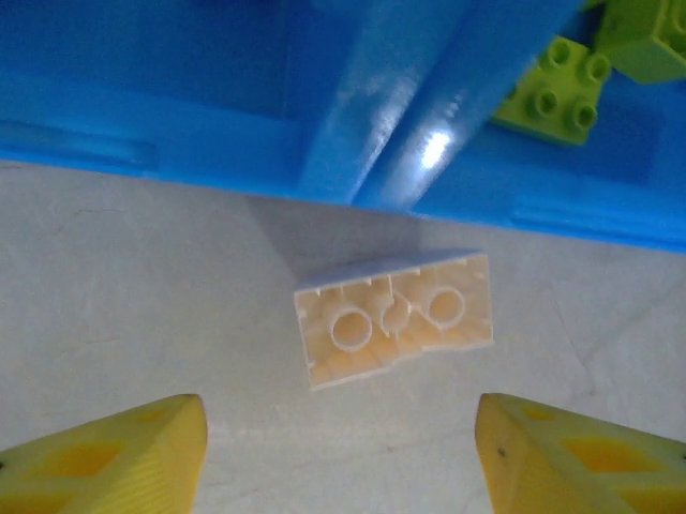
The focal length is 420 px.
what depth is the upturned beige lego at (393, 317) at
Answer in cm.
13.4
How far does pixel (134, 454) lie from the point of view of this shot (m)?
0.065
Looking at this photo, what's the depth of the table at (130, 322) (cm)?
13.6
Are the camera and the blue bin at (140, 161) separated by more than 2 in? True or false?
true
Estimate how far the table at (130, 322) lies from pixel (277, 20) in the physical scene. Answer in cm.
10.6
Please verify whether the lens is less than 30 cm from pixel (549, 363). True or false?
true
